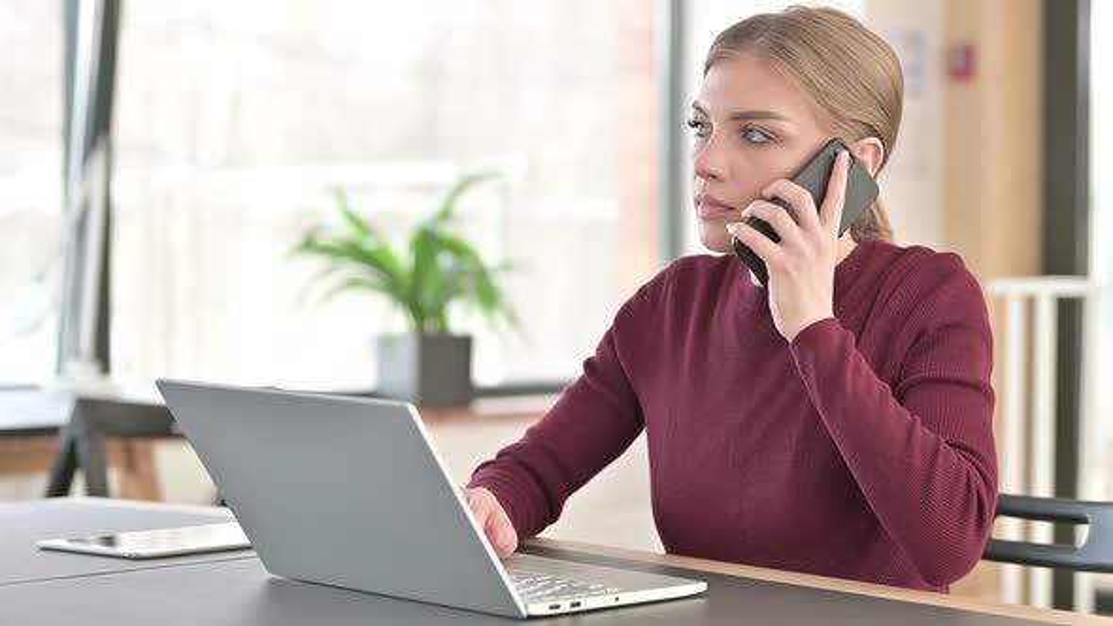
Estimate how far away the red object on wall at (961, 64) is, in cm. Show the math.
Endpoints: (961, 42), (961, 82)
Actual span ≈ 11.7 cm
Span in pixels = 82 − 42 = 40 px
Focal length ≈ 3010 px
Depth = focal length × actual span ÷ span in pixels = 3010 × 11.7 ÷ 40 = 880.4 cm
